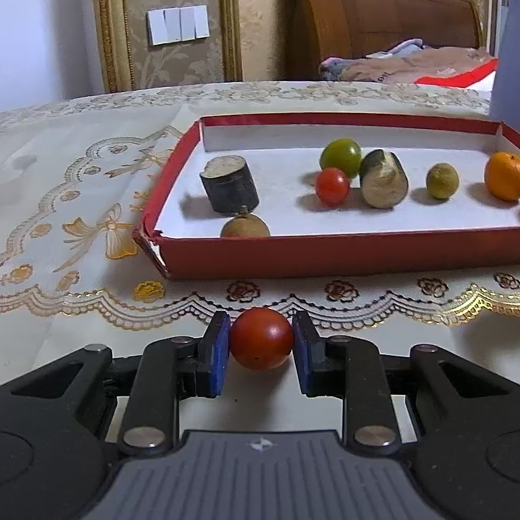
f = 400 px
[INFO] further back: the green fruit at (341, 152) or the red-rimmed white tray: green fruit
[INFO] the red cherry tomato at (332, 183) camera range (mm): 274
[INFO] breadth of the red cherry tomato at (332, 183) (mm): 26
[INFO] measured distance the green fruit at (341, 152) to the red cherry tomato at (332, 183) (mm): 38
